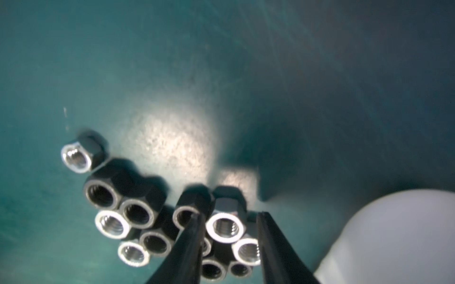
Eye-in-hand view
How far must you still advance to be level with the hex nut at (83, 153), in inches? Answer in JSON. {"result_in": 0.7}
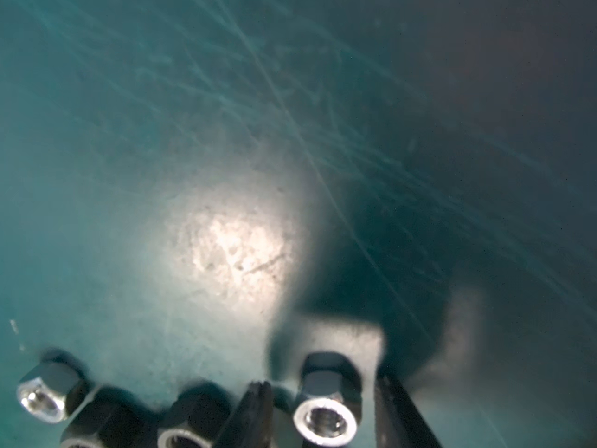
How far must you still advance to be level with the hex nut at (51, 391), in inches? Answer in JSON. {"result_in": 0.5}
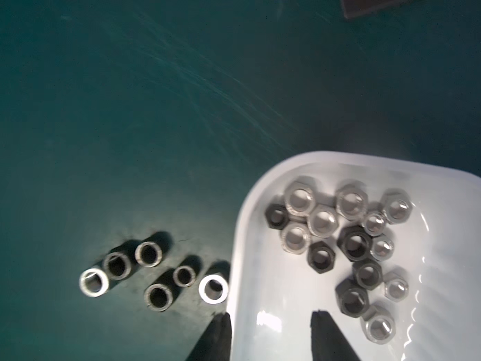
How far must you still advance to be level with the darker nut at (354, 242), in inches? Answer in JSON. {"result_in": 3.7}
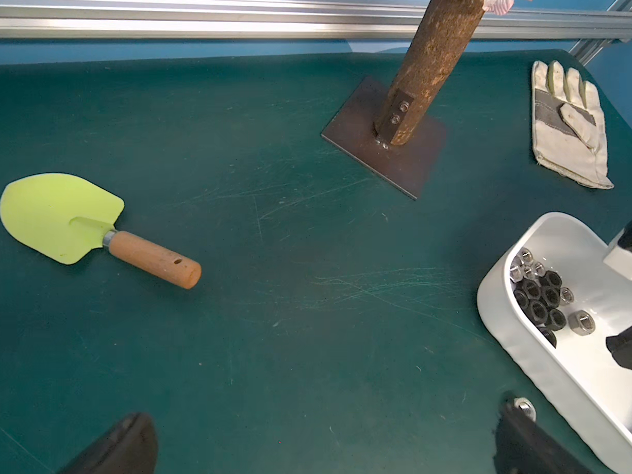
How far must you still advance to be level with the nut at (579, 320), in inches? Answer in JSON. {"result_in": 9.5}
